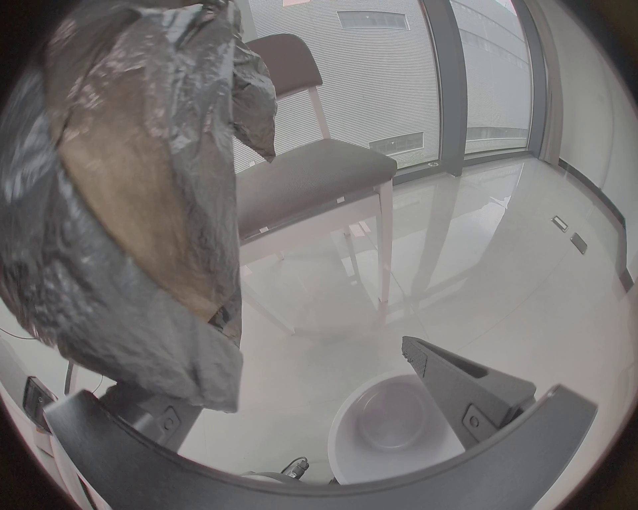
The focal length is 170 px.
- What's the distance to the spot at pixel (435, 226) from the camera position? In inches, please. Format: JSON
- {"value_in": 26.9}
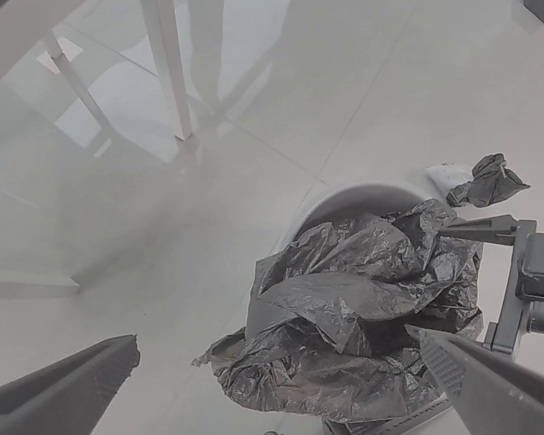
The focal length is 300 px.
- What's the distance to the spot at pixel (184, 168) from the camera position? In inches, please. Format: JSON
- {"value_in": 20.2}
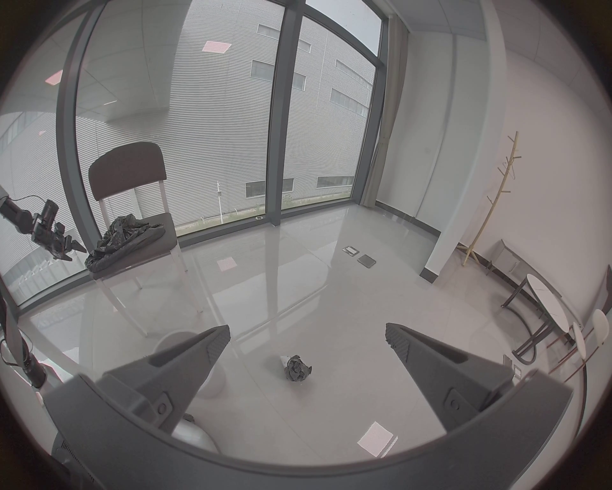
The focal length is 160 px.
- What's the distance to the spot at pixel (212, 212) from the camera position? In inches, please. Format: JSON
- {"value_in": 49.4}
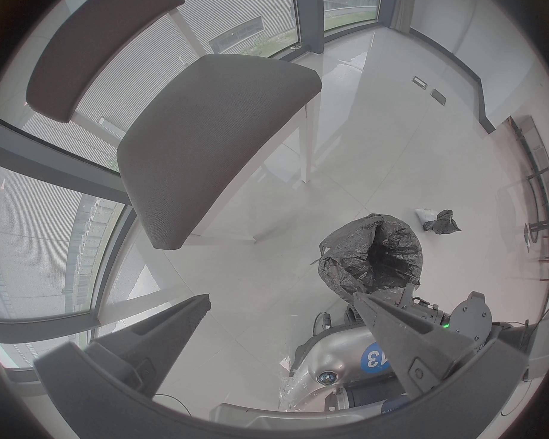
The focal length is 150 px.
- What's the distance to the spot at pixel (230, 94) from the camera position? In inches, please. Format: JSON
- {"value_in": 7.7}
